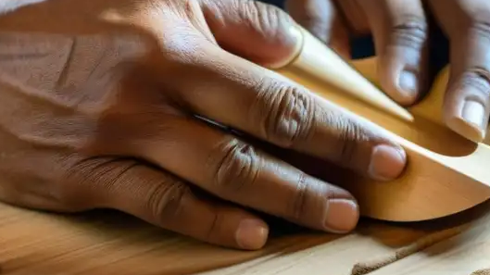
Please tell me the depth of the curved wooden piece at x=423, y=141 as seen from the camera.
Roughly 745 millimeters.

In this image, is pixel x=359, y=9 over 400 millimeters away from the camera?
Yes.

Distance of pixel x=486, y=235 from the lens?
Roughly 712 millimeters.

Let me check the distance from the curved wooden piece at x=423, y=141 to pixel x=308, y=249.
Roughly 72 millimeters.

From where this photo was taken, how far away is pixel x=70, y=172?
Roughly 712 millimeters.

